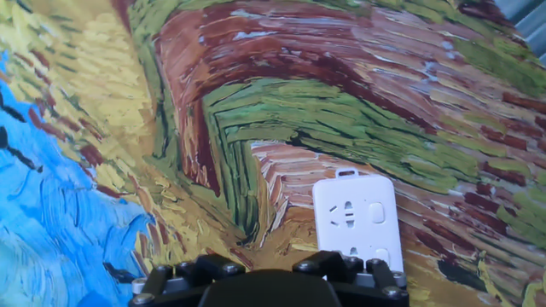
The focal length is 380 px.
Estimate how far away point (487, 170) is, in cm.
37.9
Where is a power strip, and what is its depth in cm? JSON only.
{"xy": [353, 197], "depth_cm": 35.3}
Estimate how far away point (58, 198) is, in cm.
38.5
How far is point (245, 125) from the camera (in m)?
0.38
